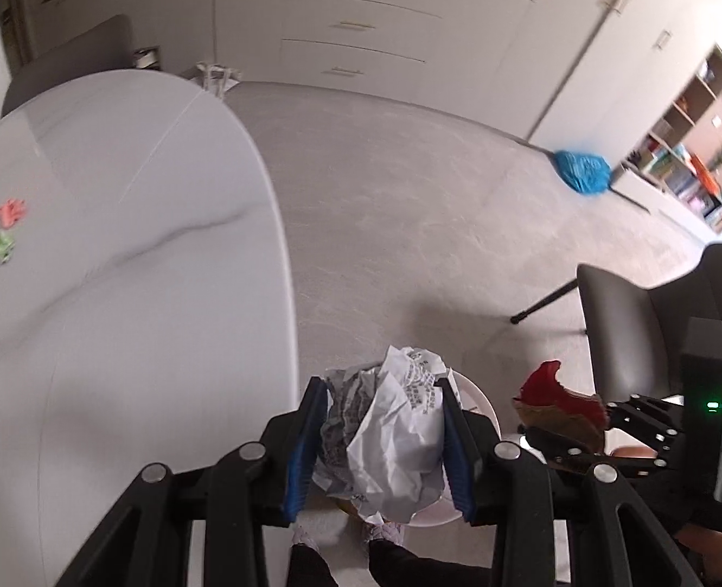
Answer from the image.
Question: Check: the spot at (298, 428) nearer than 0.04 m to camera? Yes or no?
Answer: No

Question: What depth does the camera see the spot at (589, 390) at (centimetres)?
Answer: 115.0 cm

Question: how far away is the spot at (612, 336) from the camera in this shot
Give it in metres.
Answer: 0.731 m

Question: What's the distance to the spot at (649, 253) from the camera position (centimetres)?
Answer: 175.7 cm

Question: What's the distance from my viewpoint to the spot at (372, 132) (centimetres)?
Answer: 161.6 cm

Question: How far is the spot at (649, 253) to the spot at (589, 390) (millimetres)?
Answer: 1468 mm

